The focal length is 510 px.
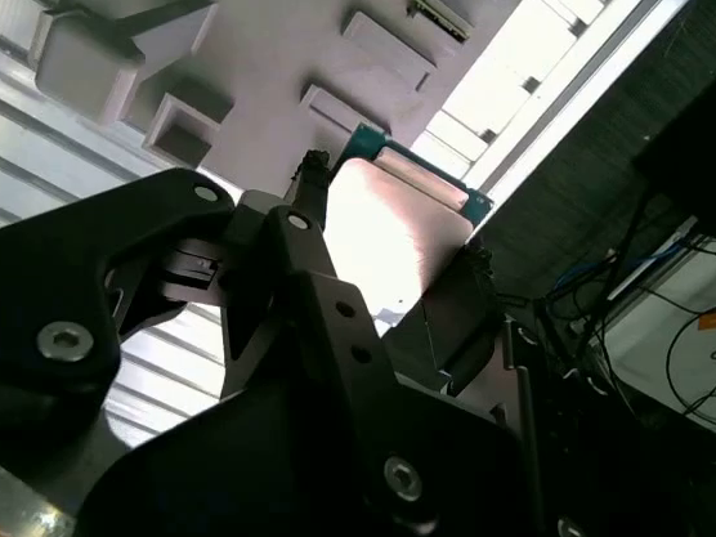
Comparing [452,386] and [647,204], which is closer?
[452,386]

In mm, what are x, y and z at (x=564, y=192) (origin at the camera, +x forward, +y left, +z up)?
(1255, -506, 186)

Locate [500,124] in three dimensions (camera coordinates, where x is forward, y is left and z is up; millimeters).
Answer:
(331, -92, 93)

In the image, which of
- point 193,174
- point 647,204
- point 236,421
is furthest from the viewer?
point 647,204

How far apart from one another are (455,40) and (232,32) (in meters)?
0.13

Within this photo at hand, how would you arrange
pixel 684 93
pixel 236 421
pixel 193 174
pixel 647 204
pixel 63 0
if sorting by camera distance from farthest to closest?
pixel 647 204, pixel 684 93, pixel 63 0, pixel 193 174, pixel 236 421

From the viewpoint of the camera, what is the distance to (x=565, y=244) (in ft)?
4.38

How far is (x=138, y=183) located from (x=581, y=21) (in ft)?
0.97

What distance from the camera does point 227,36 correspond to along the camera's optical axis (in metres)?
0.29

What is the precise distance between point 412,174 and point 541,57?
0.731 feet

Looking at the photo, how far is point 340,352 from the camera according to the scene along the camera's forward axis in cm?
7.6

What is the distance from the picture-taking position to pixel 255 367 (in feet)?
0.30

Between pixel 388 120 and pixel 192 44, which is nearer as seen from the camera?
pixel 192 44

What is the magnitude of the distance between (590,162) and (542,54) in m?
1.01

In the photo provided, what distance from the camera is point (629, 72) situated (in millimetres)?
1098

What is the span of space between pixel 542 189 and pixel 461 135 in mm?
1001

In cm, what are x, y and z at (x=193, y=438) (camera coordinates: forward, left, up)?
(6.4, 2.1, -2.1)

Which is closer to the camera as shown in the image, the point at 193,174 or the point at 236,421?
the point at 236,421

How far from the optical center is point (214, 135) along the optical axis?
1.072 feet

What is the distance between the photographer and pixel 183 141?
1.030 ft

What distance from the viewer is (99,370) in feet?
0.20

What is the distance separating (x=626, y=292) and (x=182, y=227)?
4.398 ft

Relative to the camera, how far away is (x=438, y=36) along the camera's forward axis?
0.28m
